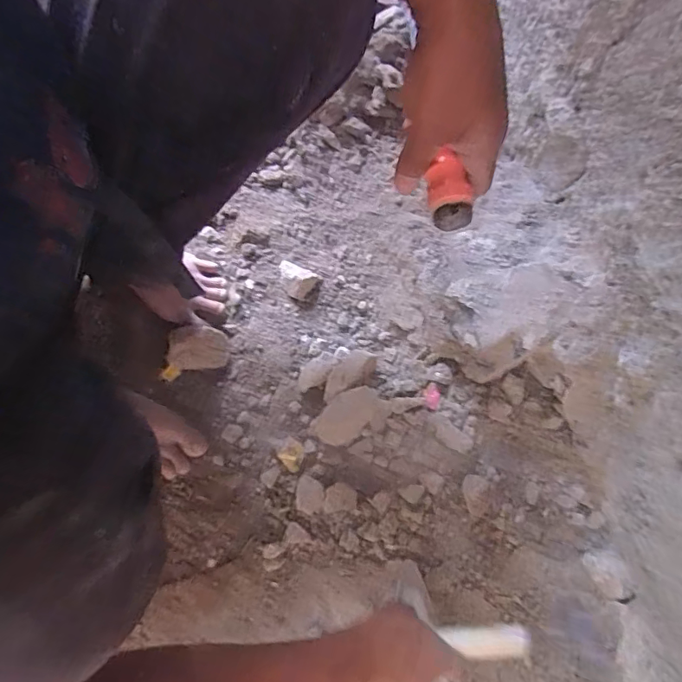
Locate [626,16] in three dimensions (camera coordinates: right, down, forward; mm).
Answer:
(227, -256, 391)

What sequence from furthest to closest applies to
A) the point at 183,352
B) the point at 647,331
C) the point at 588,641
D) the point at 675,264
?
the point at 183,352, the point at 588,641, the point at 647,331, the point at 675,264

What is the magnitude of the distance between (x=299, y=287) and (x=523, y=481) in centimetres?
38.3

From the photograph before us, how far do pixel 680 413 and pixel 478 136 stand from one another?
0.281m

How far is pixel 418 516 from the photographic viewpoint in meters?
0.573

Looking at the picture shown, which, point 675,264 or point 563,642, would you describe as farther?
point 563,642

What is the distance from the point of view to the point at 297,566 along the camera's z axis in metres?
0.588

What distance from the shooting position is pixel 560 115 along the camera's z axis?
502 mm

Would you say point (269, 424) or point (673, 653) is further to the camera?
point (269, 424)

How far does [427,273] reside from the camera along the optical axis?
23.53 inches

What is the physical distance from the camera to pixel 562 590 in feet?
1.746

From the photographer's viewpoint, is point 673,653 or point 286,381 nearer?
point 673,653

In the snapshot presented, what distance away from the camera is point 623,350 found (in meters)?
0.451

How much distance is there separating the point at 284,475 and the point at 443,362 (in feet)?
0.808

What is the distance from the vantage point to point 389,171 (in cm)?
70.7

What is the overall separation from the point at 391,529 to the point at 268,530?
15.4 cm

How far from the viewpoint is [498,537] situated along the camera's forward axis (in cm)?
56.6

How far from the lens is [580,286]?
0.484 m

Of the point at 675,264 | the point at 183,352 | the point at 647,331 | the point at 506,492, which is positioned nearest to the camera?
the point at 675,264

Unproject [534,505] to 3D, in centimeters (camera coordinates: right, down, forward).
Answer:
(23.5, 20.1, 56.4)

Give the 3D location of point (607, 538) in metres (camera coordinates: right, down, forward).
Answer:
(0.306, 0.227, 0.525)

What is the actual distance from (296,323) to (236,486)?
0.753 ft

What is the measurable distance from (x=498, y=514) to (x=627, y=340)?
0.257 meters
